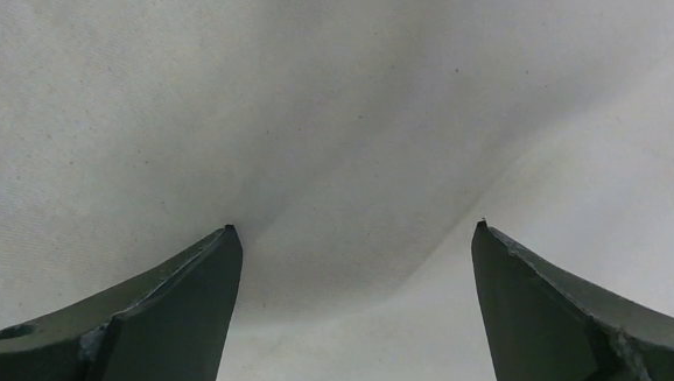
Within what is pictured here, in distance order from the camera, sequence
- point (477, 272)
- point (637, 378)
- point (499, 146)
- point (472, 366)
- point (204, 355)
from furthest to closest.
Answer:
point (472, 366), point (499, 146), point (477, 272), point (204, 355), point (637, 378)

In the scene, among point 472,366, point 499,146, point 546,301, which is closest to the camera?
point 546,301

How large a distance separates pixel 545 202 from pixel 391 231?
0.065 metres

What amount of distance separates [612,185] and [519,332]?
0.407ft

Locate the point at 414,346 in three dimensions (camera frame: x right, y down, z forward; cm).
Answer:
(3.2, 6.4, 20.7)

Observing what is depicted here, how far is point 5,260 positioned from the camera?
13.2cm

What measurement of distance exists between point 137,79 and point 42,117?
0.074 feet

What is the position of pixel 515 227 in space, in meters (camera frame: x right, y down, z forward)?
(0.069, 0.014, 0.192)

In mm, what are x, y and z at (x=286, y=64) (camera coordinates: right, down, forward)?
(-13, -32, 130)

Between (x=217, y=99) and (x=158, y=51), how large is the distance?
18mm

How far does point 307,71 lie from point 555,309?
0.275 ft

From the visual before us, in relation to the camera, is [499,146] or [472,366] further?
[472,366]

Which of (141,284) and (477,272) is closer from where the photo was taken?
(141,284)

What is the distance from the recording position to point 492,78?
154 mm

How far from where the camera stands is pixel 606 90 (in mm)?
173

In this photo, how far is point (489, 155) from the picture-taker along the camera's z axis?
16.9 cm

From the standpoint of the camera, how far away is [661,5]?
0.531 feet

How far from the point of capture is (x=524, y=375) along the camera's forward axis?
0.102 m

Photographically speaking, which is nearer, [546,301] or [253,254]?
[546,301]

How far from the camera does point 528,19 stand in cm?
14.8

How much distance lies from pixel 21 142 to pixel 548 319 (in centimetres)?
11.9

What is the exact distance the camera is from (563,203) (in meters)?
0.194

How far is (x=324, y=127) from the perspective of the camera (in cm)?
14.3
